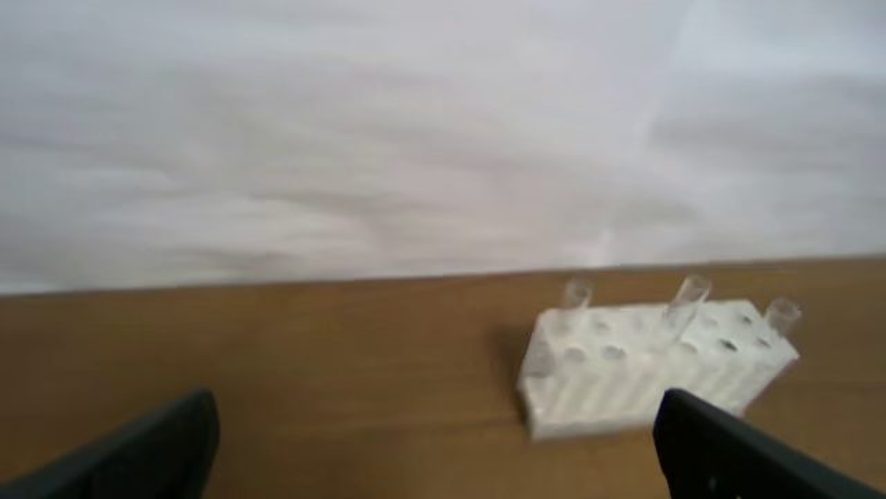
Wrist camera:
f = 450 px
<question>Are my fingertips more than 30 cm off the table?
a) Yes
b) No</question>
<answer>b</answer>
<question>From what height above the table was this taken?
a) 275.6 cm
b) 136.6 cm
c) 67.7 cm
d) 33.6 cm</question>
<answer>d</answer>
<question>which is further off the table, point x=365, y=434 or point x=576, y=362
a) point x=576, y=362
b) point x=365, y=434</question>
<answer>a</answer>
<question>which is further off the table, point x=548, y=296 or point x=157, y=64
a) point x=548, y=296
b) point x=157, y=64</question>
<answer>b</answer>
